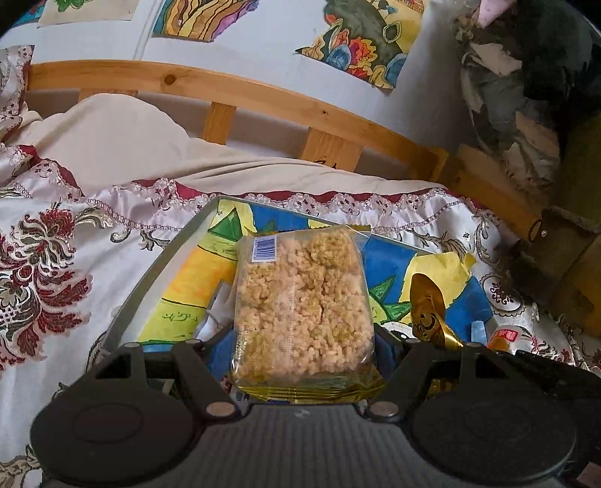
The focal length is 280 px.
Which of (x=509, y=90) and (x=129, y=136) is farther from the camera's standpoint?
(x=509, y=90)

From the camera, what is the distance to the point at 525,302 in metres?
0.293

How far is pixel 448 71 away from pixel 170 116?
25.09 inches

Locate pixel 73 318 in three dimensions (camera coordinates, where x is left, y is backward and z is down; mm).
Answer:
(182, -161, 45)

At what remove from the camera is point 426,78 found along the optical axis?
50.9cm

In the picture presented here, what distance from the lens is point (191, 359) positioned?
3.27 inches

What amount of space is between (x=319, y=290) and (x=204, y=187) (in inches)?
10.68

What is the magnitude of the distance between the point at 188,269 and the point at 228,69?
1.313 ft

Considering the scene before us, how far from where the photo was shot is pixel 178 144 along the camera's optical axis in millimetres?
352

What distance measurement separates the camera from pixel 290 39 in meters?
0.412

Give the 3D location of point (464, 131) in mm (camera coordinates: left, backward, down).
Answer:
(-436, -601, -350)

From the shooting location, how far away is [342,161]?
526 mm

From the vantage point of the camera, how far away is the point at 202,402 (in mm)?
61

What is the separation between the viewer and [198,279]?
0.252m

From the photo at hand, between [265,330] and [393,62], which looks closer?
[265,330]

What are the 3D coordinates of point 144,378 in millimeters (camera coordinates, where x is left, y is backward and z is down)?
(47, -67, 35)

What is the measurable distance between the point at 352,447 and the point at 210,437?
3.0cm

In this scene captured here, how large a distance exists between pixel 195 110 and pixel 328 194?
271 millimetres

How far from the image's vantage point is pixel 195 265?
0.266 metres

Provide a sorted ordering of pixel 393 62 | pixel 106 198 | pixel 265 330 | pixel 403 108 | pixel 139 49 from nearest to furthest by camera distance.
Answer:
pixel 265 330, pixel 106 198, pixel 139 49, pixel 393 62, pixel 403 108

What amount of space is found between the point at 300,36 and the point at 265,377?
0.570 metres

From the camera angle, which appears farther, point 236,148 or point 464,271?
point 236,148

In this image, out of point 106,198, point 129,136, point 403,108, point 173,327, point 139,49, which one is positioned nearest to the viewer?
point 173,327
